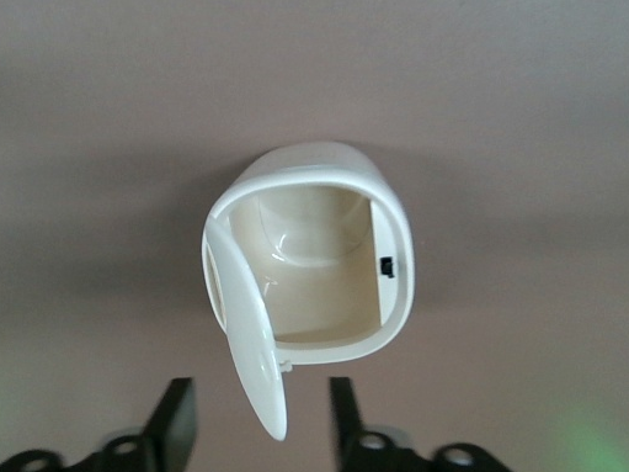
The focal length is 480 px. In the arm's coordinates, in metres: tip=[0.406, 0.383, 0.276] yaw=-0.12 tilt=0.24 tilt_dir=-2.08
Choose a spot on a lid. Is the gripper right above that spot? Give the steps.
Lid: pixel (252, 349)
Spot straight below the gripper: (311, 184)
Offset right in the picture ≈ -0.027 m
Offset up in the picture ≈ -0.060 m
Picture right, in the arm's axes = (cos(yaw), sin(yaw)) = (cos(-0.12), sin(-0.12)) = (0.993, -0.120)
Picture up, in the arm's axes = (-sin(yaw), cos(yaw)) = (0.120, 0.993)
Move = offset right * picture right + offset up * picture up = -0.027 * (0.993, -0.120) + (-0.060) * (0.120, 0.993) = (-0.034, -0.056) m
New position = tip + move = (0.406, 0.383) + (-0.034, -0.056) = (0.372, 0.327) m
Distance to move = sqrt((-0.034)^2 + (-0.056)^2) = 0.066 m
Lined up (within 0.02 m)? 0.066 >= 0.02, so no
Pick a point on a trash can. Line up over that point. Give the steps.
Trash can: pixel (394, 287)
Spot straight below the gripper: (311, 184)
Offset right in the picture ≈ 0.058 m
Offset up in the picture ≈ -0.037 m
Picture right, in the arm's axes = (cos(yaw), sin(yaw)) = (cos(-0.12), sin(-0.12)) = (0.993, -0.120)
Picture up, in the arm's axes = (-sin(yaw), cos(yaw)) = (0.120, 0.993)
Move = offset right * picture right + offset up * picture up = 0.058 * (0.993, -0.120) + (-0.037) * (0.120, 0.993) = (0.053, -0.044) m
New position = tip + move = (0.406, 0.383) + (0.053, -0.044) = (0.459, 0.339) m
Distance to move = sqrt(0.053^2 + (-0.044)^2) = 0.069 m
Lined up already (within 0.02 m)? 0.069 >= 0.02, so no
